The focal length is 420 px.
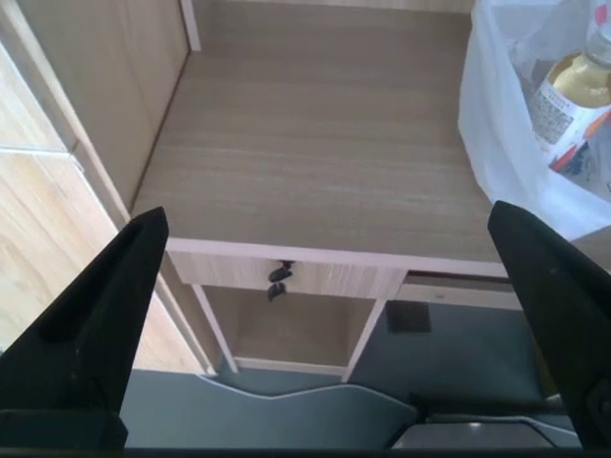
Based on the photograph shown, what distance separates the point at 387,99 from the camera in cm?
59.0

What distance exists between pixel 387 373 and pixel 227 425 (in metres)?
0.420

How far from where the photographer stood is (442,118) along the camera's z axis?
1.883ft

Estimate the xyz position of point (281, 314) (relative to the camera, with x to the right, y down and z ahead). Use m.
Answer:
(-0.059, 0.212, 1.035)

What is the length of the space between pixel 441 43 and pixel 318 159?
319 mm

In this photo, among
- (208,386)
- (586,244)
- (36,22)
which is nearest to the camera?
(36,22)

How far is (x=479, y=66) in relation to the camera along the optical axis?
19.48 inches

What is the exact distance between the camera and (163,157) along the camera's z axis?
511 mm

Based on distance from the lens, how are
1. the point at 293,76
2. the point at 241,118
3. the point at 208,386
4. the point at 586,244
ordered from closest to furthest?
the point at 586,244
the point at 241,118
the point at 293,76
the point at 208,386

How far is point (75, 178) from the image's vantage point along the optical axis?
0.393 metres

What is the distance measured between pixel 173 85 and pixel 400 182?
1.088 feet

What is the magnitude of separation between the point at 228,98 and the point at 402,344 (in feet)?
2.707

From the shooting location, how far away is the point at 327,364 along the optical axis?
97.7cm

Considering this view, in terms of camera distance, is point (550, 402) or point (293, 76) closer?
point (293, 76)

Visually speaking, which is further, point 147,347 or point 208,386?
point 208,386

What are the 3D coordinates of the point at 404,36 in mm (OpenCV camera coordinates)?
(154, -302, 679)

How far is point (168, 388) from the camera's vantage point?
104.0cm

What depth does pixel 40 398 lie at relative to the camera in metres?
0.069

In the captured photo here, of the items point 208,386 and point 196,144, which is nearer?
point 196,144

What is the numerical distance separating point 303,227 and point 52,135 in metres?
0.252

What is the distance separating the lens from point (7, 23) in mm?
277

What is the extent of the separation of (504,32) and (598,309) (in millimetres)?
628

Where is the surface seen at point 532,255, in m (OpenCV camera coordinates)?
(0.058, 0.007, 0.110)
